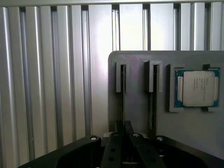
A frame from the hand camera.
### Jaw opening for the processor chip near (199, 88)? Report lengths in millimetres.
51 mm

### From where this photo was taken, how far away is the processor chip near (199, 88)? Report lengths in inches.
6.3 in

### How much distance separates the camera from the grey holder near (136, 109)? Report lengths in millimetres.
176 mm

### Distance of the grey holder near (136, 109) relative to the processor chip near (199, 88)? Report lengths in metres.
0.077 m

